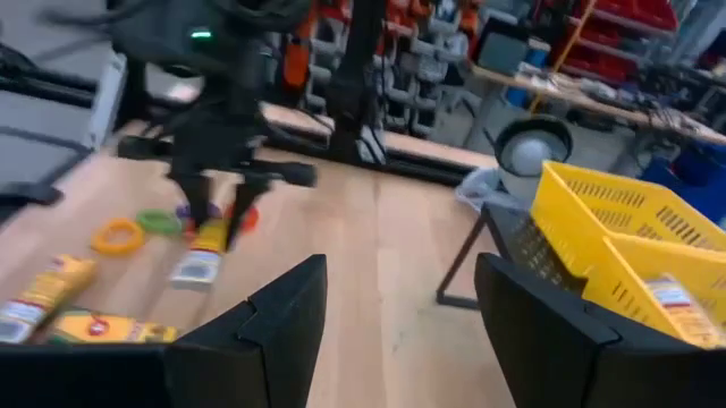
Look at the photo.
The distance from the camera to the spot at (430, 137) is 2.45 metres.
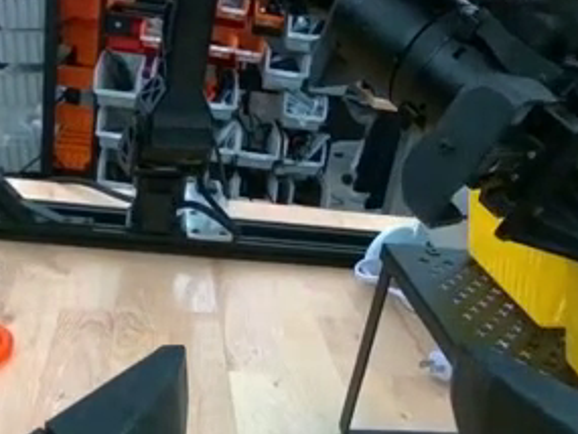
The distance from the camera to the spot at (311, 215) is 0.86 metres.
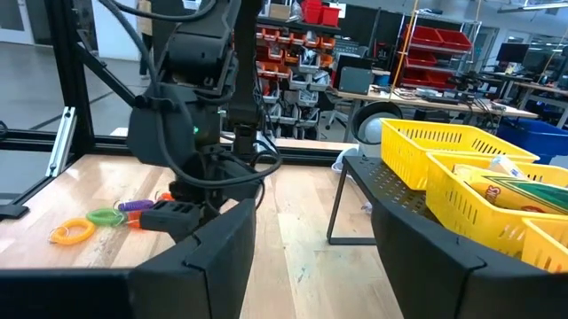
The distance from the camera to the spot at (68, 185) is 0.53 metres.
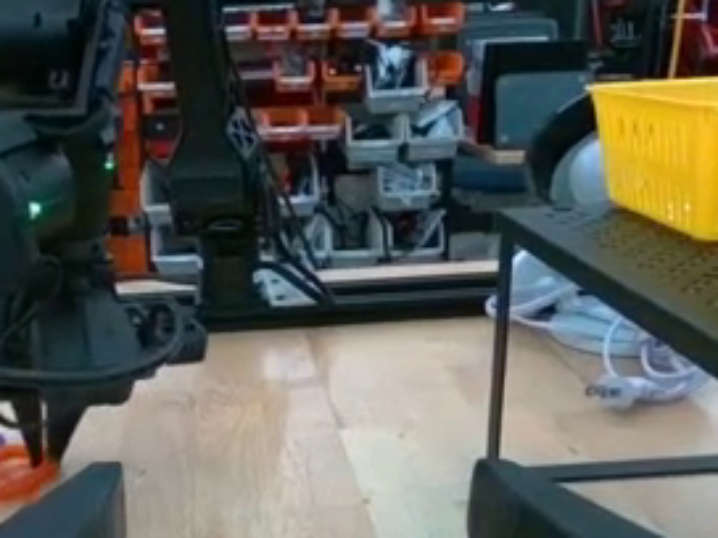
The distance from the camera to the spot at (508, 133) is 2.35 metres.
